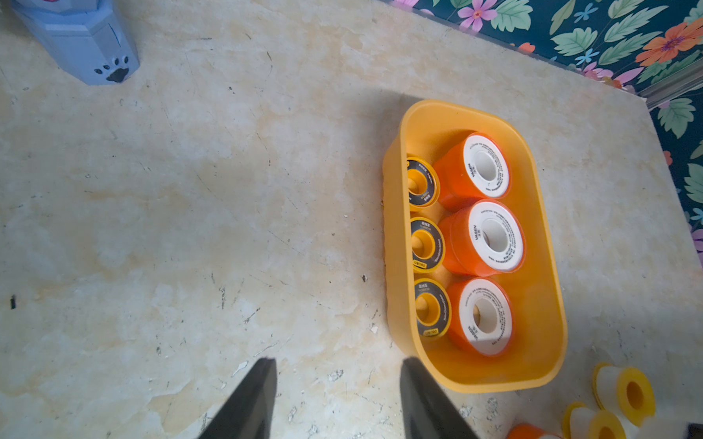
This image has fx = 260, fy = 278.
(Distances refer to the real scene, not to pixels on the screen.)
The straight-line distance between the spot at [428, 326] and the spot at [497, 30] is 49.7cm.
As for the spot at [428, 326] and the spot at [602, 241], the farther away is the spot at [602, 241].
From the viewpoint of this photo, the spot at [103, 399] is 17.8cm away.
